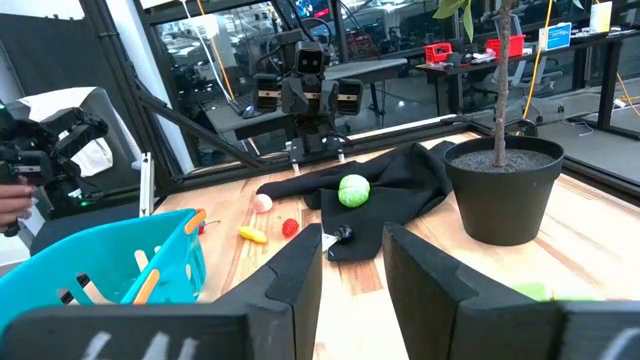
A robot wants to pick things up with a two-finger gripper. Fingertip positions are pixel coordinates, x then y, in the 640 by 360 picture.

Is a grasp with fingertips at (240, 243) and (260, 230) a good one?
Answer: Yes

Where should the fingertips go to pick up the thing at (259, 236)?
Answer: [[237, 245], [267, 230]]

